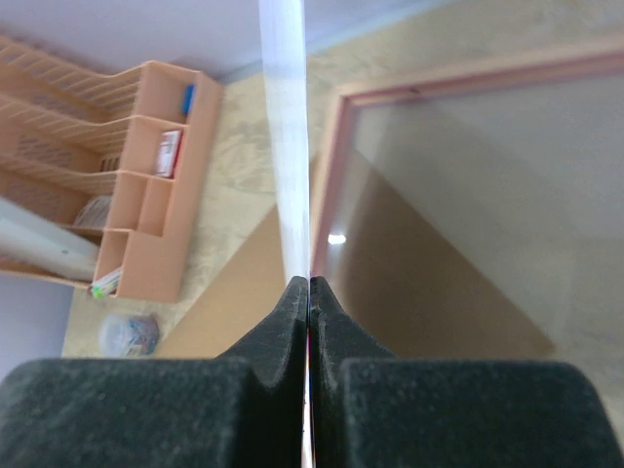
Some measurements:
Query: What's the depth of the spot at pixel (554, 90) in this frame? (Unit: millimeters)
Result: 349 mm
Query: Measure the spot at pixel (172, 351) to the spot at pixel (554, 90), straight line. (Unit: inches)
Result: 20.4 in
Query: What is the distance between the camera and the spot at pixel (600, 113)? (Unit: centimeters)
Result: 32.5 cm
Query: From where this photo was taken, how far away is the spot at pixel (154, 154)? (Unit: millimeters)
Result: 607 mm
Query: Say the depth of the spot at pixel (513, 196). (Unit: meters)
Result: 0.348 m
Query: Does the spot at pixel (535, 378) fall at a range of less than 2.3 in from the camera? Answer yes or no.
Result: yes
